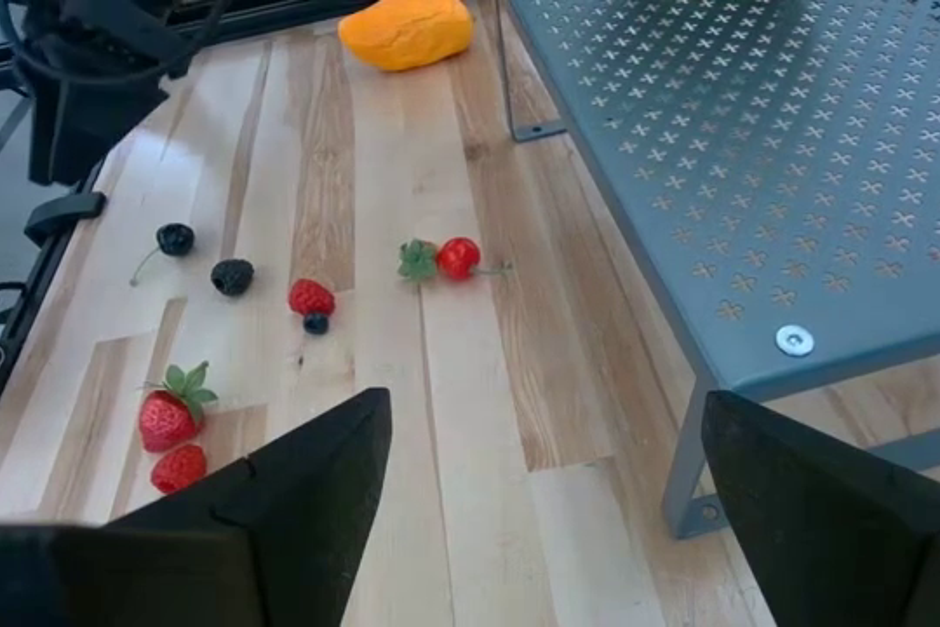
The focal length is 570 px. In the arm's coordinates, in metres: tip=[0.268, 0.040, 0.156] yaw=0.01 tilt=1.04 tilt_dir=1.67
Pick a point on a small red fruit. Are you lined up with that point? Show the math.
Small red fruit: at (456, 258)
Going straight down, the gripper lands at: (580, 604)
Error right in the image ~ -0.058 m
Error up in the image ~ 0.190 m
Image right, in the arm's axes = (cos(yaw), sin(yaw)) = (cos(0.01), sin(0.01)) = (1.000, 0.010)
Image up, in the arm's axes = (-sin(yaw), cos(yaw)) = (-0.010, 1.000)
Move = error right * image right + error up * image up = -0.058 * (1.000, 0.010) + 0.190 * (-0.010, 1.000) = (-0.060, 0.189) m
Goal = tip + move = (0.268, 0.040) + (-0.060, 0.189) = (0.208, 0.229) m
Length of the move = sqrt((-0.060)**2 + 0.189**2) = 0.198 m
Lined up (within 0.02 m)? 0.198 >= 0.02, so no
